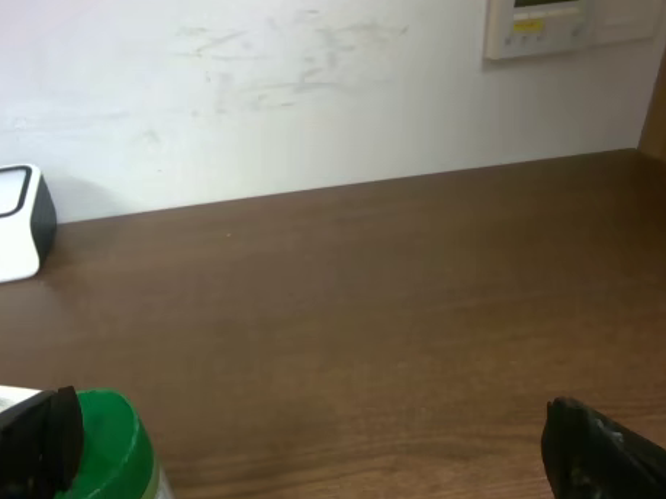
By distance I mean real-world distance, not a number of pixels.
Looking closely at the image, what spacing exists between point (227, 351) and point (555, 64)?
1.798ft

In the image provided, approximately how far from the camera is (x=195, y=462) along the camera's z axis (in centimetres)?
28.2

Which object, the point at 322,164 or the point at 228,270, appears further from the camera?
the point at 322,164

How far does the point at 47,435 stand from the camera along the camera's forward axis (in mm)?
84

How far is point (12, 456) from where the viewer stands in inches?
2.90

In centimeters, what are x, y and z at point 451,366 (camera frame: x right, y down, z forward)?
(8.5, 8.4, 34.4)

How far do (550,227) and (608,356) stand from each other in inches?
7.92

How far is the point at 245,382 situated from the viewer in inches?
13.26

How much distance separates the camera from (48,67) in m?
0.50

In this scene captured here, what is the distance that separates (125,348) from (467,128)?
1.643 ft

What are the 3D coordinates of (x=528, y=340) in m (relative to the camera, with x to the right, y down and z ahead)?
(0.146, 0.068, 0.364)

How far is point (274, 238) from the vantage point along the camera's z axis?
526 mm

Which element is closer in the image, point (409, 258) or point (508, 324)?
point (508, 324)

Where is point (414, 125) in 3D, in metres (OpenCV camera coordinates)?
(0.105, -0.162, 0.622)

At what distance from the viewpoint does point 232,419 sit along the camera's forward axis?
1.012ft

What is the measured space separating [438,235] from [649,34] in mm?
407

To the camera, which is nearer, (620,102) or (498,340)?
(498,340)

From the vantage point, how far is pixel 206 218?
582 millimetres

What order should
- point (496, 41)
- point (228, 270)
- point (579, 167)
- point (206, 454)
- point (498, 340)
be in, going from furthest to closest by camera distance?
point (579, 167), point (496, 41), point (228, 270), point (498, 340), point (206, 454)

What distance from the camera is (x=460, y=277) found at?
44.2cm

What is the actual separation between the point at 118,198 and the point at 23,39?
201 millimetres

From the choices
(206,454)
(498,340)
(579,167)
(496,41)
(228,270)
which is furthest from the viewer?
(579,167)

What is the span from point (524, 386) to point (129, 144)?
0.50m
